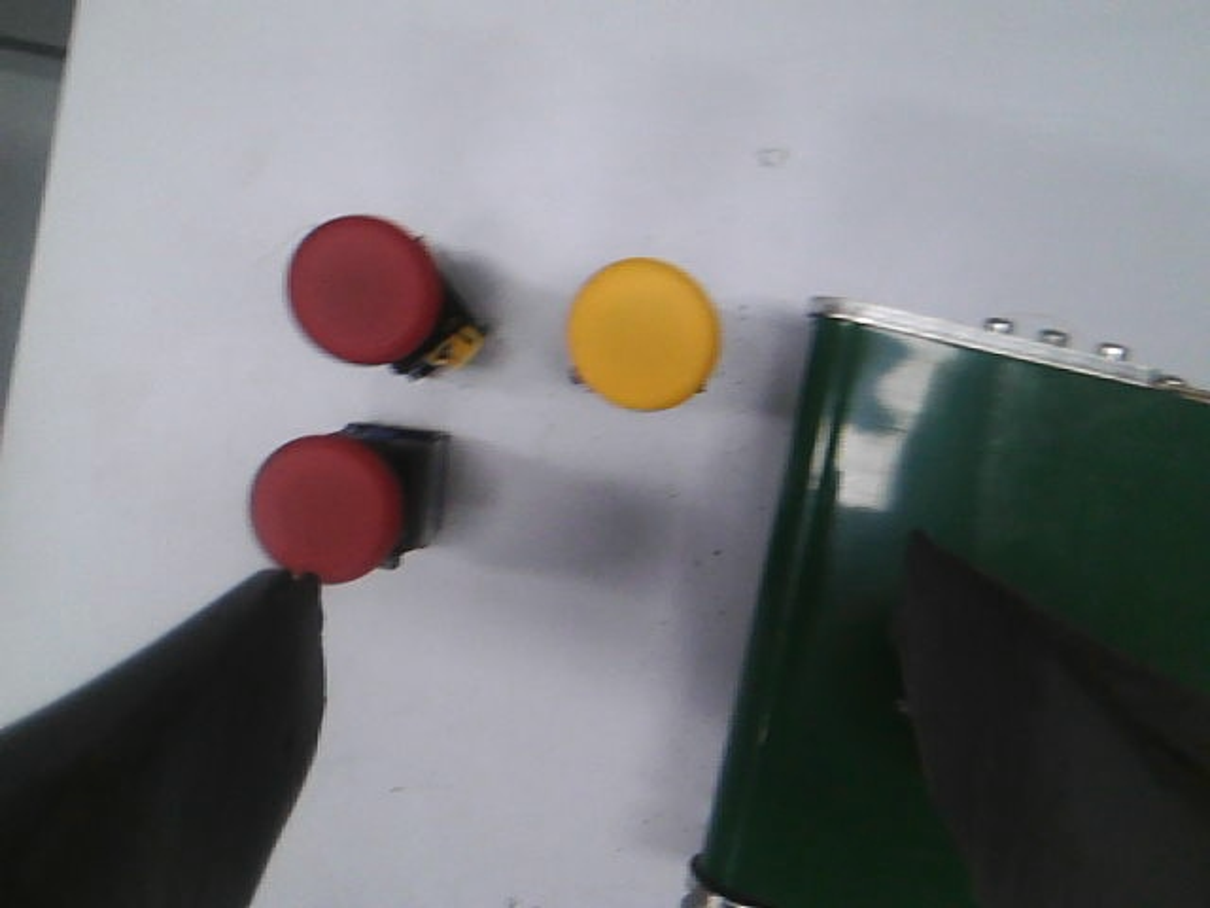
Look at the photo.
The 3D distance between the red-capped button @ (326, 492) and the yellow button @ (645, 331) comes to 0.089 m.
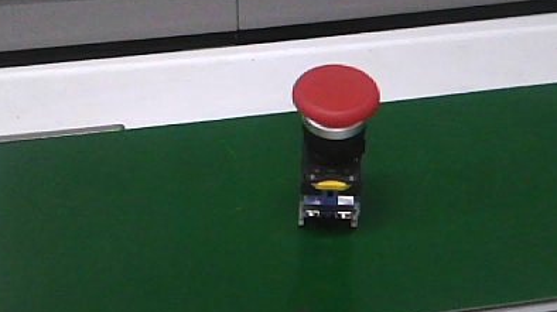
The 3D distance between the green conveyor belt @ (129, 244) and the red-capped button @ (335, 96) comes to 0.125 m.
